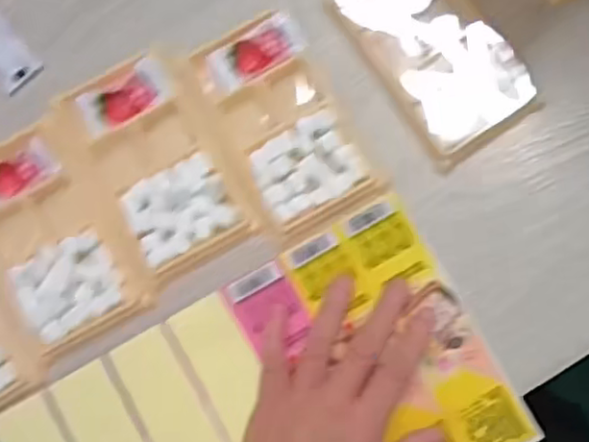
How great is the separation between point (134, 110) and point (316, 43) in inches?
4.73

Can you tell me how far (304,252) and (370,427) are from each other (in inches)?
4.38

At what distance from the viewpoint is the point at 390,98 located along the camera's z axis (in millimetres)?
414

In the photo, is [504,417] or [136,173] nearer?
[504,417]

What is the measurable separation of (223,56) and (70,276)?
6.41 inches

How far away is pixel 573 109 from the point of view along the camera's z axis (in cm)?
40.6

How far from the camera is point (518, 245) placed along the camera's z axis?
1.306ft

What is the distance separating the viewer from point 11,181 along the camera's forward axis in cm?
42.2

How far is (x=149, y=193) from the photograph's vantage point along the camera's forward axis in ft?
1.362

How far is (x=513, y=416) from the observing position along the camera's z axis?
37.7 cm

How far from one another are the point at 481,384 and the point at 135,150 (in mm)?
254

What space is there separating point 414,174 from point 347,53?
8.8 centimetres

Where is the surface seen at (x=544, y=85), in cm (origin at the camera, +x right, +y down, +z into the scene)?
(16.0, -8.6, 41.1)

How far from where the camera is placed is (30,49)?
17.58 inches

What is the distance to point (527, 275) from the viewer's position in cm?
39.4

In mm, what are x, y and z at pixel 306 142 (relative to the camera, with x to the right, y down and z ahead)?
(9, -48, 411)

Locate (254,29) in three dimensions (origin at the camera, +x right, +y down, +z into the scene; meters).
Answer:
(-0.023, -0.119, 0.425)

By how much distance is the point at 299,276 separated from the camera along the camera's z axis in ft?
1.330

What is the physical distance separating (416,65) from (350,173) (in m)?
0.080
